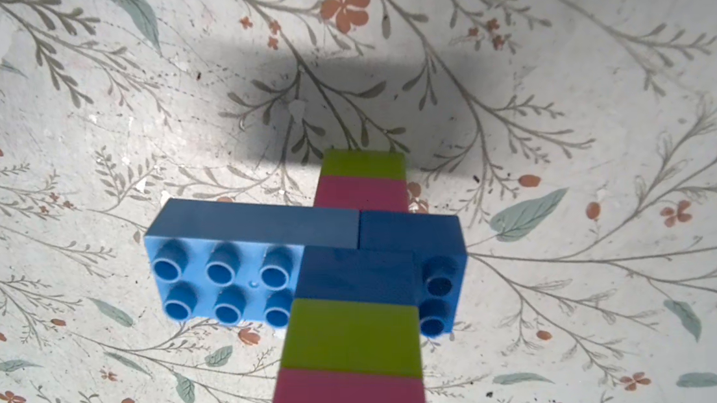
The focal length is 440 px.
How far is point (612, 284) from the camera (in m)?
0.202
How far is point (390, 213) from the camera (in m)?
0.140
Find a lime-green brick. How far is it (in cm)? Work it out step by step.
Pixel: (346, 337)
Opposite edges: (287, 332), (419, 342)
Apparent size = sqrt((419 - 287)^2 + (342 - 332)^2) = 132 px
Real size: about 3.1 cm
Depth = focal length * real size / apparent size = 440 * 3.1 / 132 = 10.3 cm
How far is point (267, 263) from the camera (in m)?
0.124
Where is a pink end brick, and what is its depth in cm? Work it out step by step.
Pixel: (359, 193)
Opposite edges: (316, 190), (408, 196)
Apparent size = sqrt((408 - 316)^2 + (196 - 190)^2) = 92 px
Real size: about 3.2 cm
Depth = focal length * real size / apparent size = 440 * 3.2 / 92 = 15.3 cm
